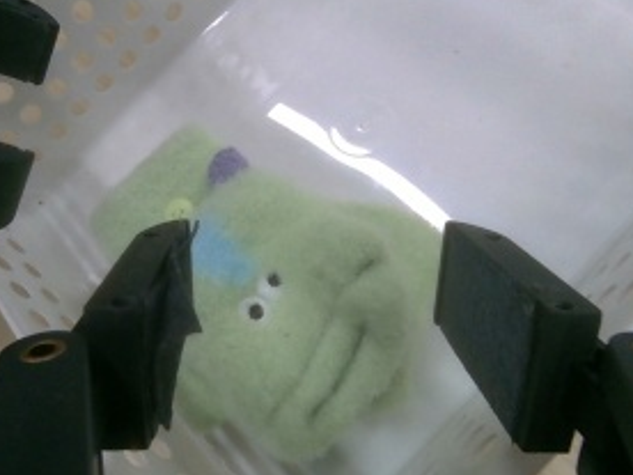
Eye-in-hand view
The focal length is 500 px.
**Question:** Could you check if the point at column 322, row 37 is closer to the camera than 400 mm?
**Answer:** yes

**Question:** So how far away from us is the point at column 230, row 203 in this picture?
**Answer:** 151 mm

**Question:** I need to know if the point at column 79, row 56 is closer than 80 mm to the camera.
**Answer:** no

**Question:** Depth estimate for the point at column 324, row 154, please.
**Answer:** 205 mm

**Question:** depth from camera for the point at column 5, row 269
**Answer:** 179 mm

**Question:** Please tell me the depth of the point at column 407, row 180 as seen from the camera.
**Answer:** 195 mm

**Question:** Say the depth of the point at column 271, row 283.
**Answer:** 149 mm

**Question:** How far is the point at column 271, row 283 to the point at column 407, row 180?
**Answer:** 76 mm

